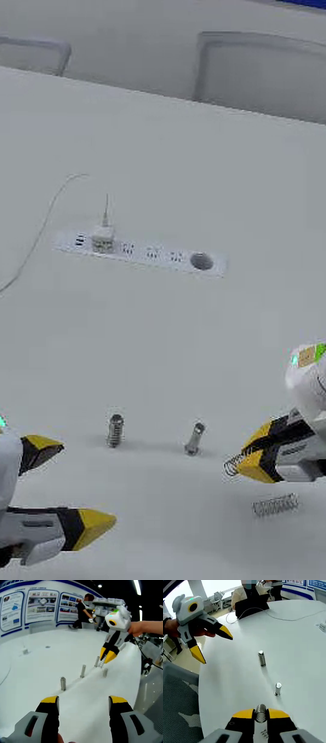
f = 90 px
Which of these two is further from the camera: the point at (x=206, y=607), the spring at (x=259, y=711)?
The point at (x=206, y=607)

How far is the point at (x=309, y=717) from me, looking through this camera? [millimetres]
135 millimeters

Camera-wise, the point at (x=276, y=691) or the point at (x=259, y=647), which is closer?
The point at (x=276, y=691)

